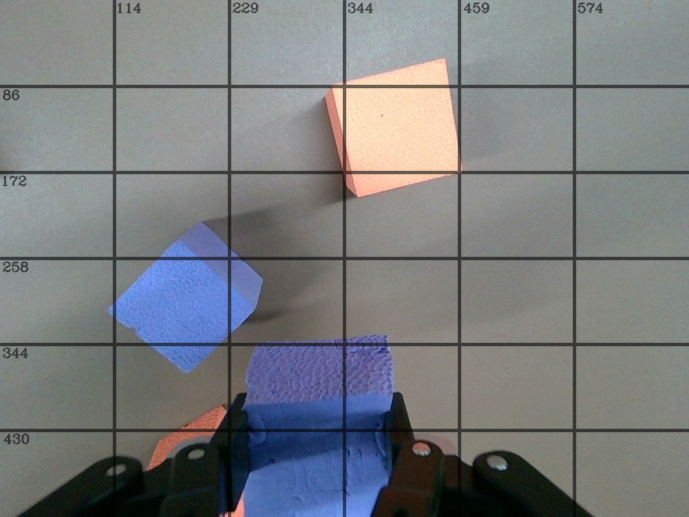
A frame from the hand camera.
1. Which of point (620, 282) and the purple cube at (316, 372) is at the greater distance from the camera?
Point (620, 282).
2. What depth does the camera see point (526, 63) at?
Looks like 26.9 cm.
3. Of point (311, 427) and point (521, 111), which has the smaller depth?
That would be point (311, 427).
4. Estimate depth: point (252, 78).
Point (252, 78) sits about 25.7 cm away.
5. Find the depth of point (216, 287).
Roughly 23.6 cm.
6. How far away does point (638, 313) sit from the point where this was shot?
It's roughly 33.3 cm from the lens.
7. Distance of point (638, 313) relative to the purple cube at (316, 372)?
Best guess: 30.7 cm.
